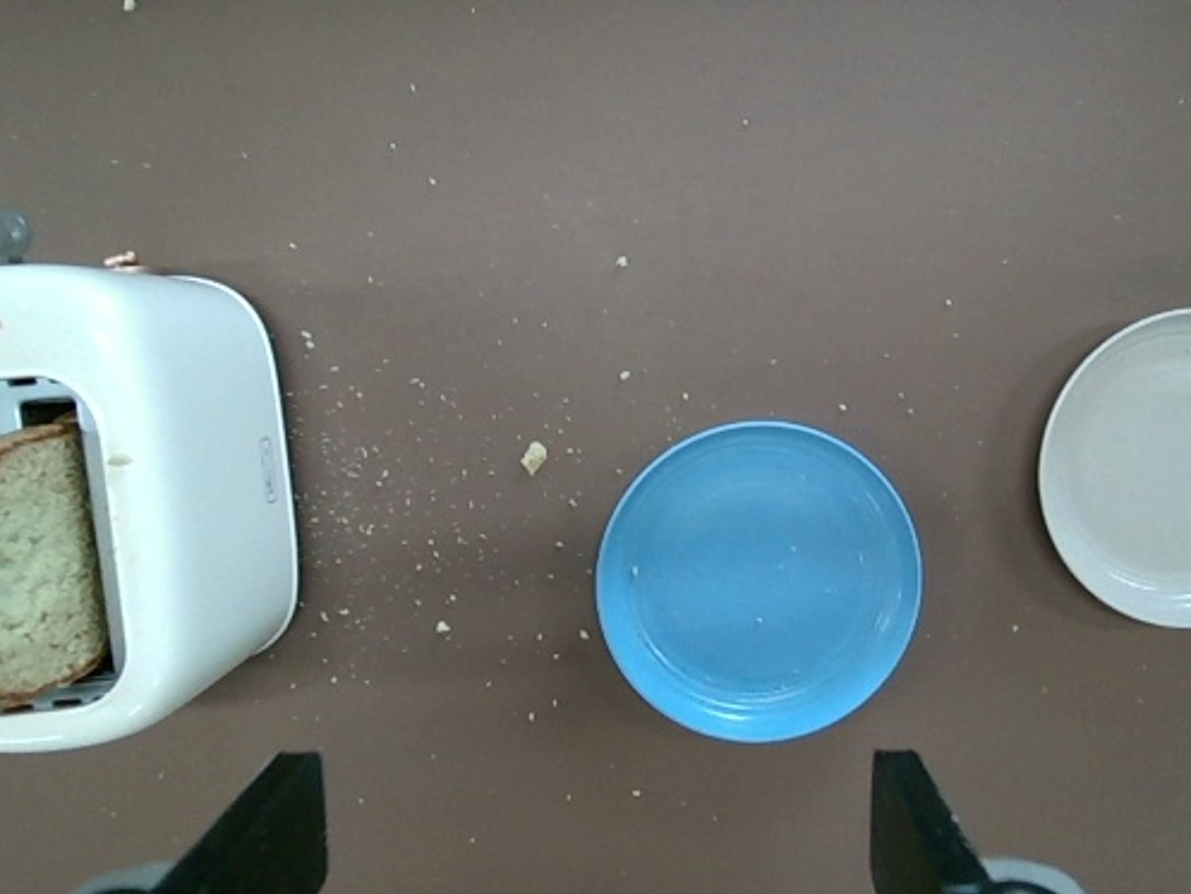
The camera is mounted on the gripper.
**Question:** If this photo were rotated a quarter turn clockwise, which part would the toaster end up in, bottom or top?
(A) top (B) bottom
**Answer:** A

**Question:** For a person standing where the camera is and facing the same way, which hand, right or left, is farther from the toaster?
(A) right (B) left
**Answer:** A

